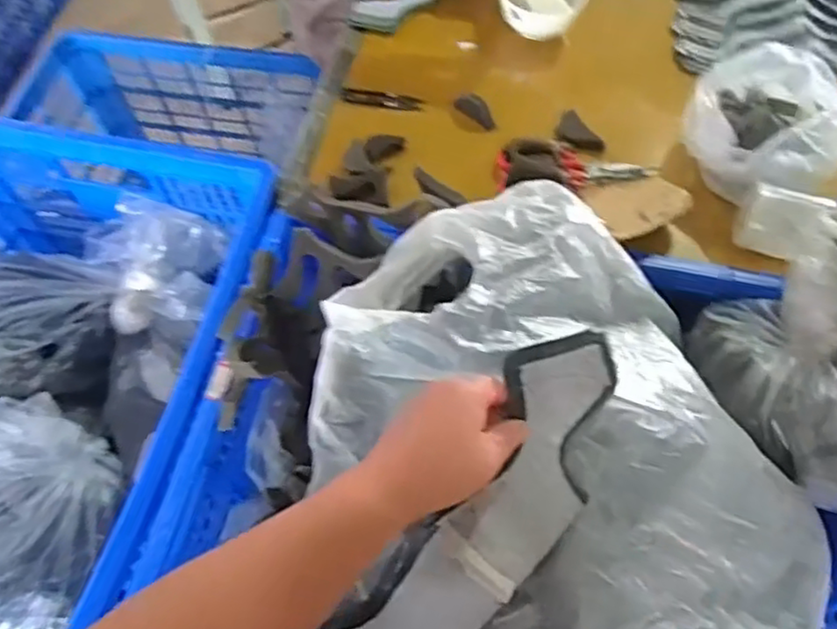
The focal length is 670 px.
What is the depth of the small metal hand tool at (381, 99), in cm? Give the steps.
Edges: (340, 95), (422, 106)
Real span across the line of sight ≈ 10.5 cm
Span in the image = √((422 − 340)² + (106 − 95)²) = 83 px
Distance from the camera = focal length × real span / span in the image = 670 × 10.5 / 83 = 84.8 cm
